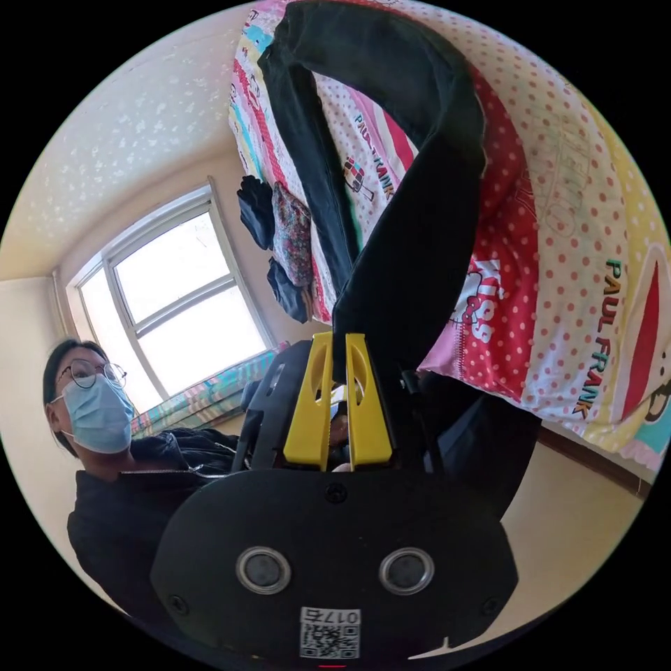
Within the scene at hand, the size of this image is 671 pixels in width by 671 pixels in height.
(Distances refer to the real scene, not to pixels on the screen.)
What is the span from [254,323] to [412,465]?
1632mm

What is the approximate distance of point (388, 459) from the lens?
59mm

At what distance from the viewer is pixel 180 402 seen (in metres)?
1.230

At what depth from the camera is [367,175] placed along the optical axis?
0.231 metres

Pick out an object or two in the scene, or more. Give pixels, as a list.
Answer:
- window (182, 307)

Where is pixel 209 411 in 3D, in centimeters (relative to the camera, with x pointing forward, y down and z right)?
(131.7, 55.6, -101.4)

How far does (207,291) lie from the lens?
1.371 metres

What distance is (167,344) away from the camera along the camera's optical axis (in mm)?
1311

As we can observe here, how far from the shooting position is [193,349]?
55.63 inches

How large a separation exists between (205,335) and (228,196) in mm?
1138

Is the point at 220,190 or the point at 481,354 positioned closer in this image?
the point at 481,354

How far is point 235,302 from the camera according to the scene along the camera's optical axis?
1.497 m

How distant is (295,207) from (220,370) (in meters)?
1.514

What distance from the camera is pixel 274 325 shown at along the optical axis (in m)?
1.578

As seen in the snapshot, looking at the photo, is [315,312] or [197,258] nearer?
[315,312]

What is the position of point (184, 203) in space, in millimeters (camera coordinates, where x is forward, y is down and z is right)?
(1058, -1127, -1240)

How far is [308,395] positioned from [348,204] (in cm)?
34.7

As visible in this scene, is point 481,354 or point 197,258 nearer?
point 481,354
